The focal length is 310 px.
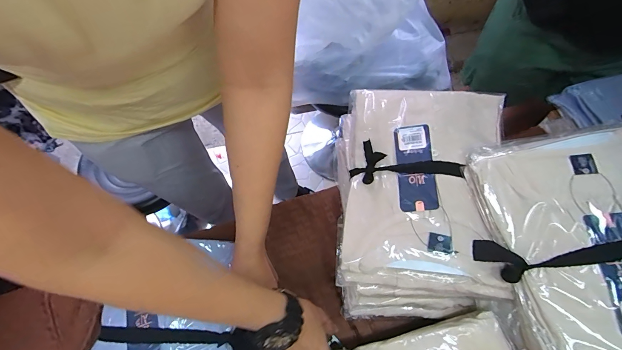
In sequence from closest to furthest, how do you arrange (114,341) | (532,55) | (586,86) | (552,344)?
(552,344), (114,341), (586,86), (532,55)

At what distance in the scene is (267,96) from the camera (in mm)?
329

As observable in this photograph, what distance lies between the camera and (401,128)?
428 mm

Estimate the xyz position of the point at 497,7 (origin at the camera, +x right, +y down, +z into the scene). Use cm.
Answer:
(45.8, -41.2, 75.3)

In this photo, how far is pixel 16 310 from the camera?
52.5cm

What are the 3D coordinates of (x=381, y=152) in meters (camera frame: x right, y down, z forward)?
(0.098, -0.031, 0.425)

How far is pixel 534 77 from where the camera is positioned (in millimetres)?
809

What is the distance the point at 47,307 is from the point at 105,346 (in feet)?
0.60

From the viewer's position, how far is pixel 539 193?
349 millimetres

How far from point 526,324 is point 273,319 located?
284mm

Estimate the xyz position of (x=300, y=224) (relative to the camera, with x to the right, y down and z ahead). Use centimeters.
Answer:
(-1.9, 8.8, 55.0)

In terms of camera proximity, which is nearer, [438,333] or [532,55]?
[438,333]

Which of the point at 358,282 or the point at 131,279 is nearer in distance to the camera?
the point at 131,279

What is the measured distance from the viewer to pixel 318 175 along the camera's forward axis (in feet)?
4.28

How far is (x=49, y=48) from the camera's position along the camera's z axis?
0.23 metres

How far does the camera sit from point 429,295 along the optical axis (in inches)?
15.26

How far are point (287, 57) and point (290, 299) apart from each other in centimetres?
28.4

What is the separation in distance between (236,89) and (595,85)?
2.408 feet

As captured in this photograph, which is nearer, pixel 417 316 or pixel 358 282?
pixel 358 282

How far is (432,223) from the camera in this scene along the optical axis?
0.38m

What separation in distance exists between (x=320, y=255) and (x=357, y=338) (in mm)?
138

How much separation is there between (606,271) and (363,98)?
340 millimetres

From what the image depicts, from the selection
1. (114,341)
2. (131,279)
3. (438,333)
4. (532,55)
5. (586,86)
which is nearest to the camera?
(131,279)
